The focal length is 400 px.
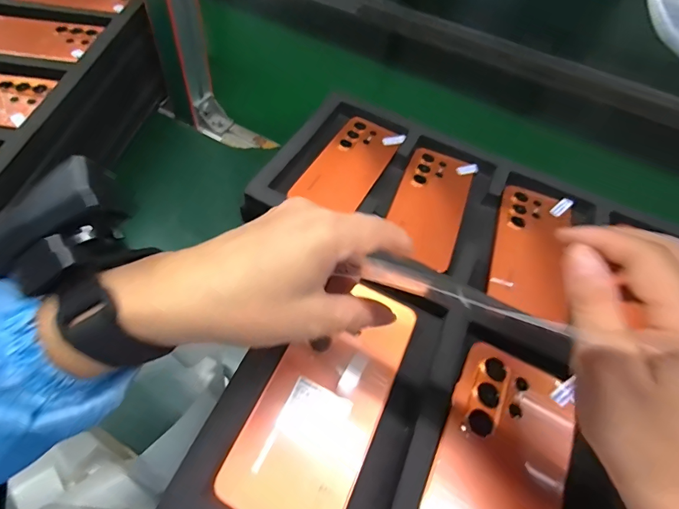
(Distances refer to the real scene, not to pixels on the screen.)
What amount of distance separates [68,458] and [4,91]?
0.440m

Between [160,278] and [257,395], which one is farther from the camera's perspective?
[257,395]

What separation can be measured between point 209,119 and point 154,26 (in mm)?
143

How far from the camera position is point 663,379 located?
174mm

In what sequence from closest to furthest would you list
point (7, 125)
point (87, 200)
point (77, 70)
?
point (87, 200)
point (7, 125)
point (77, 70)

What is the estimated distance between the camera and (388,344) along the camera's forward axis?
0.305 m

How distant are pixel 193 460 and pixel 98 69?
437mm

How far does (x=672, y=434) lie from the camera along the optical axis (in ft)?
0.582

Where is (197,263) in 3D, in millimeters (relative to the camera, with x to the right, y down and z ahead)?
(-64, 3, 174)

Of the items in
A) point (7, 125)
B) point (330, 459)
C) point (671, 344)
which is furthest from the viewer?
point (7, 125)

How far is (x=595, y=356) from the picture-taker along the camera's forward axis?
188mm

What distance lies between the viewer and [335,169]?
47.5 centimetres

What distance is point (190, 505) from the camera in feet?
0.780

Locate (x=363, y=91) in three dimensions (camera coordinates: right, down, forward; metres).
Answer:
(0.087, -0.649, 1.530)

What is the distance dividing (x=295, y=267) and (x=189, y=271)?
47 millimetres

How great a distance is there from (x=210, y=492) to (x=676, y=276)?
266mm

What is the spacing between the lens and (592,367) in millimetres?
189

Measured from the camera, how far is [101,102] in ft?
1.435

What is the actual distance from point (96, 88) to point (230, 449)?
421mm

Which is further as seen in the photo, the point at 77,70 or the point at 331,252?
the point at 77,70

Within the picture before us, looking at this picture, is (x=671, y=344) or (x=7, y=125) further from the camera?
(x=7, y=125)

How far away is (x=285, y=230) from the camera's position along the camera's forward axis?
0.581 feet

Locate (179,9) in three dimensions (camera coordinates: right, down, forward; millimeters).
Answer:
(-183, -280, 416)
